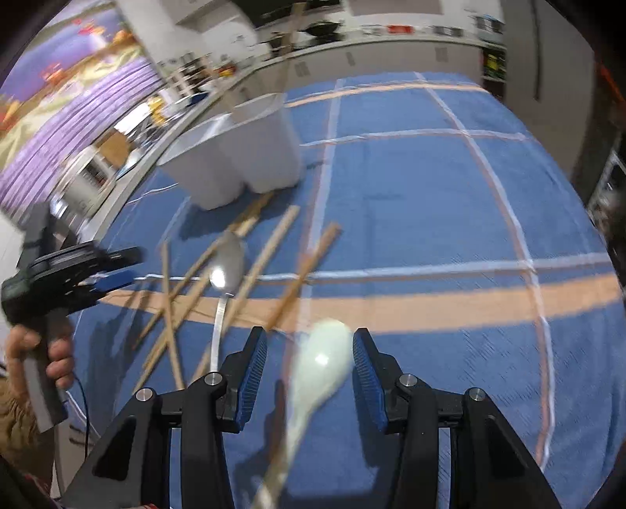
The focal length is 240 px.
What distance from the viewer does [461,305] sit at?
138 mm

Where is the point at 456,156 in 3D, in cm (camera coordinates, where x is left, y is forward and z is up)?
(-16.1, 20.6, 12.5)

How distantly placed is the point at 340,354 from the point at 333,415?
41 mm

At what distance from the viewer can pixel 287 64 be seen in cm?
145.3

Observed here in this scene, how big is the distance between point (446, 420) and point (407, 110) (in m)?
0.380

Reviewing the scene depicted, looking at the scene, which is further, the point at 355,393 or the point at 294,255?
the point at 294,255

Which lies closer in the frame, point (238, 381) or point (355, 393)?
point (238, 381)

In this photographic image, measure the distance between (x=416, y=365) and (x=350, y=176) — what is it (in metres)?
0.190

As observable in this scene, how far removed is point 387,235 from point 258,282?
4.47 inches

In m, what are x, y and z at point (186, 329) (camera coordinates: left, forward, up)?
(0.116, 0.203, -0.055)

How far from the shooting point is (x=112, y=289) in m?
0.218

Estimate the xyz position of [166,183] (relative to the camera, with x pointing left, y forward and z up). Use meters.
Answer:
(0.293, 0.408, 0.181)

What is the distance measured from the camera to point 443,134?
231 millimetres

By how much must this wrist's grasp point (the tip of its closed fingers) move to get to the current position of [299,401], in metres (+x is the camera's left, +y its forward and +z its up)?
(0.008, 0.013, -0.050)

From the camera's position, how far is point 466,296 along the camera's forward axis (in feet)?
0.458

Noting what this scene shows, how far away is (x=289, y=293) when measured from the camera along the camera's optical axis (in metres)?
0.185

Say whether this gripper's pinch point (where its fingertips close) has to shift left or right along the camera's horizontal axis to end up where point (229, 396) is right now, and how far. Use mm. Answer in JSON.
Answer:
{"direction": "left", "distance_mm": 28}

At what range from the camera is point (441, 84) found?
0.315 m

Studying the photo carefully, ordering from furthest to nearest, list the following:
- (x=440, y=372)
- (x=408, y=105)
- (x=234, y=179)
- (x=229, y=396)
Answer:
1. (x=408, y=105)
2. (x=234, y=179)
3. (x=440, y=372)
4. (x=229, y=396)

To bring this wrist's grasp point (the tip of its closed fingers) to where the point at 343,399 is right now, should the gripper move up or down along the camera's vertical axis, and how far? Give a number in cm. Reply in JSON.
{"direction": "down", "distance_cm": 4.4}

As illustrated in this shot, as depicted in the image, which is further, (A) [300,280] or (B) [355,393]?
(A) [300,280]

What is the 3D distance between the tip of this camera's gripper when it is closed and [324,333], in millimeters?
29

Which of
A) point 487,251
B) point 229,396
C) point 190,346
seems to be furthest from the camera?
point 190,346

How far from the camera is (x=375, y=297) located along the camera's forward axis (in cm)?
16.3

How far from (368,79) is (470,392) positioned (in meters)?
0.585

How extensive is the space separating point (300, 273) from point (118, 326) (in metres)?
0.264

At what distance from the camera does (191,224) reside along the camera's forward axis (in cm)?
28.6
